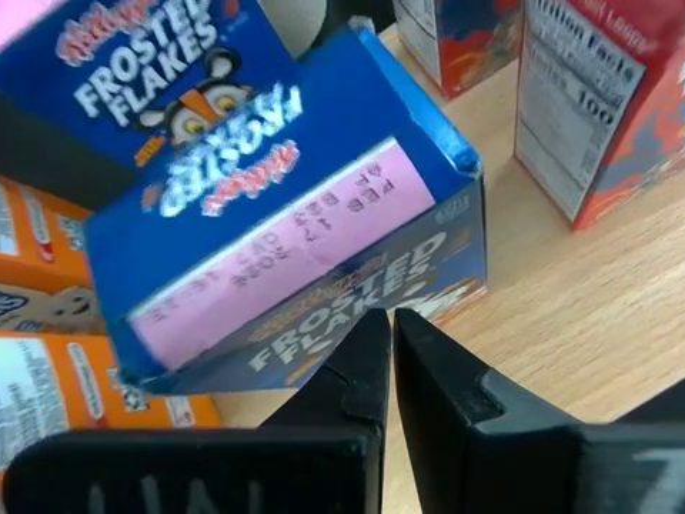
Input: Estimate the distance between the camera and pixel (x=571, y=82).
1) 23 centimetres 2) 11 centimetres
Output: 2
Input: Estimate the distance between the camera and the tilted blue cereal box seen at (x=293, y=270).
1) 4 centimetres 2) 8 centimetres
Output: 2
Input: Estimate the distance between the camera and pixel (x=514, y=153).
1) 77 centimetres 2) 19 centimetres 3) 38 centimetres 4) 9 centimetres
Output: 2
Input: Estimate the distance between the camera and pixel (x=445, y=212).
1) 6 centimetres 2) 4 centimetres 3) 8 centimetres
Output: 3
